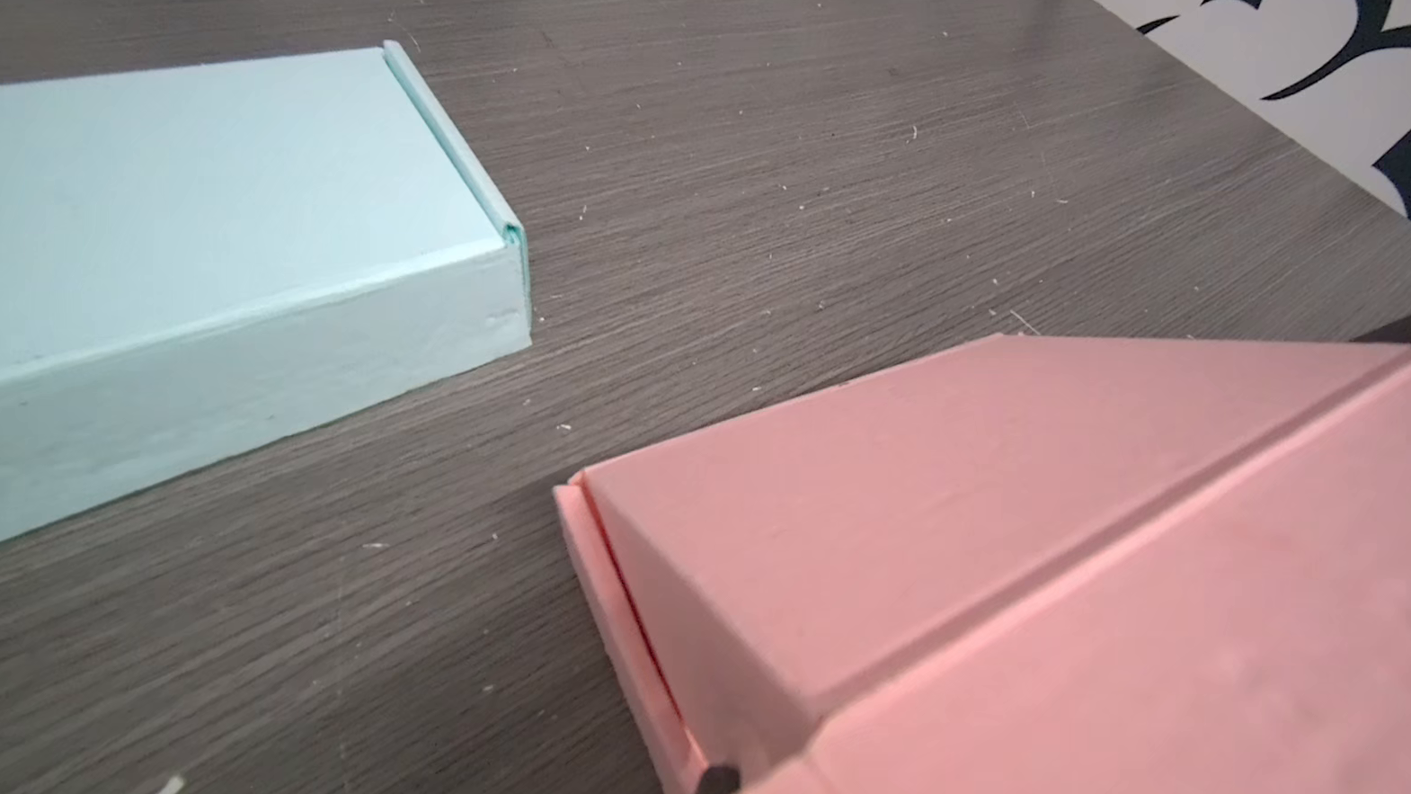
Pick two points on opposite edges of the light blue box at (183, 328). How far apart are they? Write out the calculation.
Actual span ≈ 11.2 cm
Edge pixels: (155, 71), (199, 467)
Apparent span = √((199 - 155)² + (467 - 71)²) = 398 px
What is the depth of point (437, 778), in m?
0.140
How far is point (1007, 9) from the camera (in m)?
0.473
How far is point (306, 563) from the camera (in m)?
0.158
